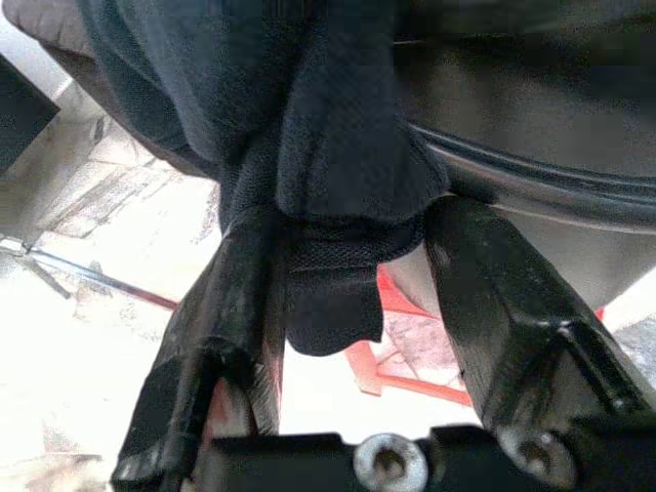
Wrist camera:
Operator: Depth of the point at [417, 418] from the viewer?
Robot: Estimated at 72.5 centimetres.
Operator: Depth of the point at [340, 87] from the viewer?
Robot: Estimated at 6.5 centimetres.
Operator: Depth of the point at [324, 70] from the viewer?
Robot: Estimated at 6.4 centimetres.
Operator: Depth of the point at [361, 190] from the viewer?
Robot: Estimated at 7.6 centimetres.
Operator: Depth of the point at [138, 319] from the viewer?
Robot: Estimated at 105.4 centimetres.
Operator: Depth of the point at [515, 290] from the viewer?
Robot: Estimated at 6.1 centimetres.
